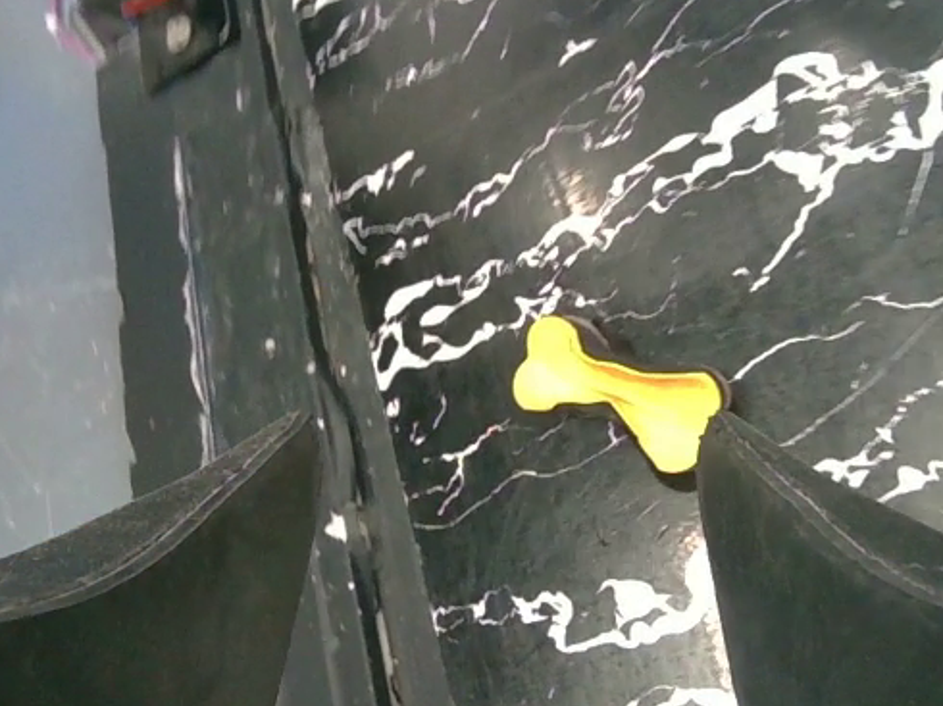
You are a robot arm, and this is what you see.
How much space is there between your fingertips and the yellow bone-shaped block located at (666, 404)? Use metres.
0.132 metres
